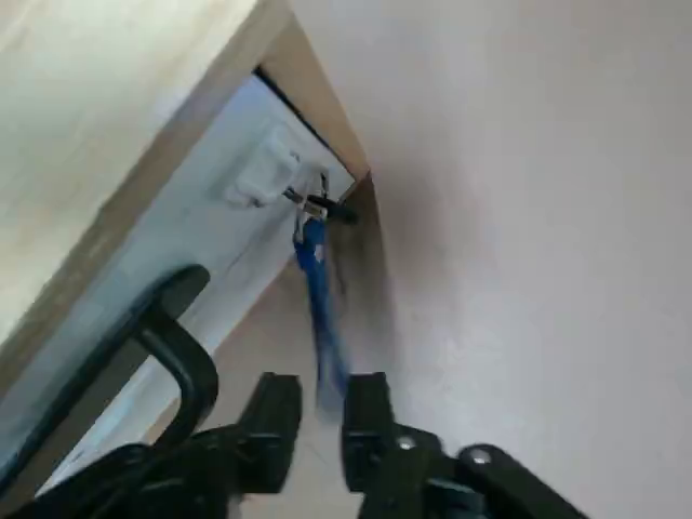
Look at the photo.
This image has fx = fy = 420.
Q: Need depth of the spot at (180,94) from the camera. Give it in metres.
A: 0.075 m.
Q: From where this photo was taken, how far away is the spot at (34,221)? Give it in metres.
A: 0.080 m.
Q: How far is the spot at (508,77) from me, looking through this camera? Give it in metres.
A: 0.260 m.
